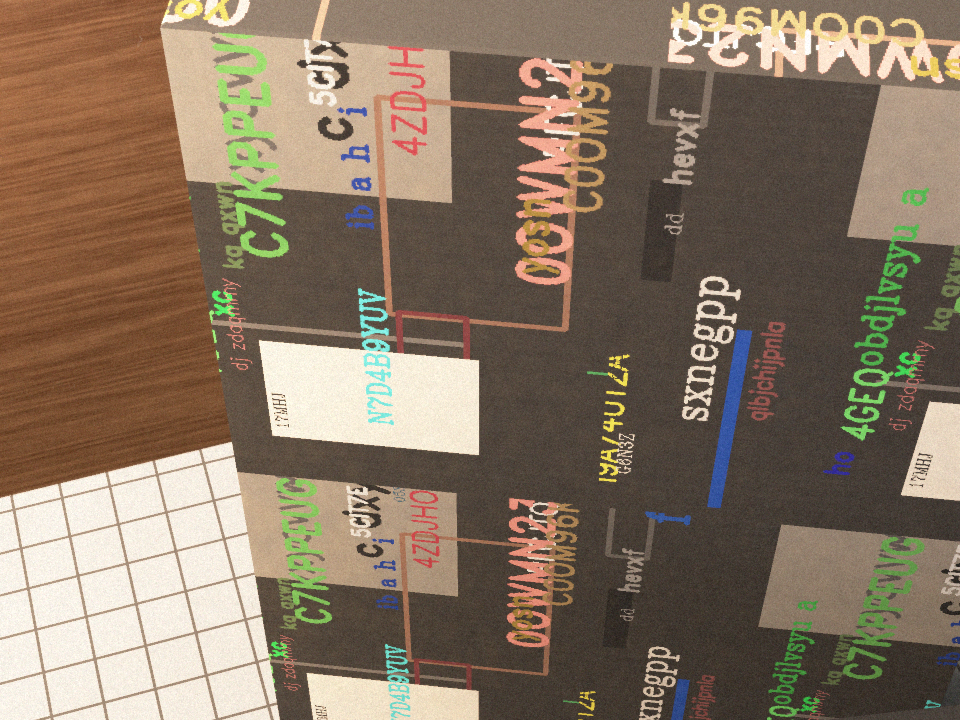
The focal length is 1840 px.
Which is further into the scene, the surface at [721, 557] or the surface at [952, 688]?

surface at [952, 688]

Which is further into the scene, the surface at [754, 595] or the surface at [934, 296]?

surface at [754, 595]

Which is further into the scene, the surface at [518, 519] or the surface at [862, 162]?

surface at [518, 519]

What's the range from the camera to the surface at [833, 423] in metres? Just the number.

0.441

What distance separates the surface at [934, 296] from the surface at [721, 557] in metres? Just the number.

0.116

Quick check: how far is the surface at [754, 595] from the surface at [833, 423] in metres? Just the number.

0.080

